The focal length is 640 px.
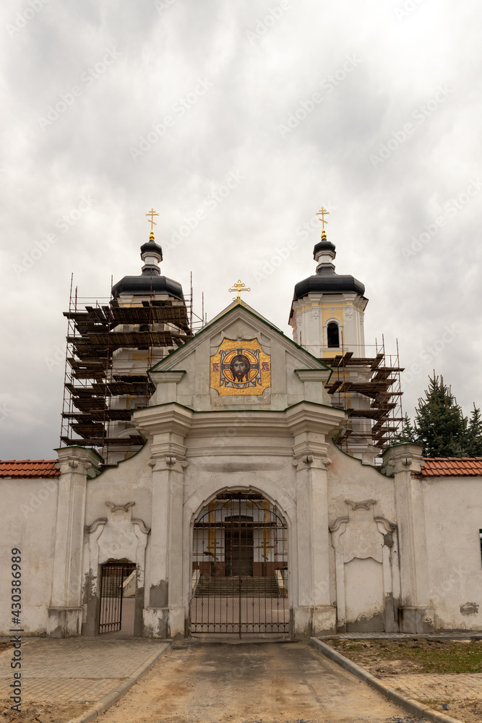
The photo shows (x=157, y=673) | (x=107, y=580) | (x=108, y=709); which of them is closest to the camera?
(x=108, y=709)

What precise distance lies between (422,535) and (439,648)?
10.2 feet

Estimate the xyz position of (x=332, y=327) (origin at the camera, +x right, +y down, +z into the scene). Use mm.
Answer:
(5527, -2024, 38406)

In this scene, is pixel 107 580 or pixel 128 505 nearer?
pixel 128 505

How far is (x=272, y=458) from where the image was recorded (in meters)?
16.3

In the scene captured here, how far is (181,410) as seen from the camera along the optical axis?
1591 cm

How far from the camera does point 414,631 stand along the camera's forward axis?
1505 cm

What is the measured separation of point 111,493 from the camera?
16.4 m

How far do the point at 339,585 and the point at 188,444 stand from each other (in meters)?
5.09

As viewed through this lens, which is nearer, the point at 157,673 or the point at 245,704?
the point at 245,704

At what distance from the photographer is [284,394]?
55.2 ft

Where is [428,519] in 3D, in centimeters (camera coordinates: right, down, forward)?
(471, 396, 1598)

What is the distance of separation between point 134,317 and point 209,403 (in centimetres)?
1886

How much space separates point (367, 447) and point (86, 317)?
16904 mm

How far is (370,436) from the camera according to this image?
35094 millimetres

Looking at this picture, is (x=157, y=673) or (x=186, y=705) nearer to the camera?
(x=186, y=705)

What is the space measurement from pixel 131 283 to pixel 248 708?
105ft

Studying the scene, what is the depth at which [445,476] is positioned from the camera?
16.1m

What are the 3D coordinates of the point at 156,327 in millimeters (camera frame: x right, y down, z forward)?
(-4819, -1915, 36344)

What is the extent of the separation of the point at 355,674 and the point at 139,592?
6.36 meters

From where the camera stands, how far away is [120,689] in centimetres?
946

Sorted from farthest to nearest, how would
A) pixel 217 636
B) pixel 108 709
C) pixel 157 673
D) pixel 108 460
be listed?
pixel 108 460 > pixel 217 636 > pixel 157 673 > pixel 108 709

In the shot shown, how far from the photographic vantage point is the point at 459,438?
110 ft
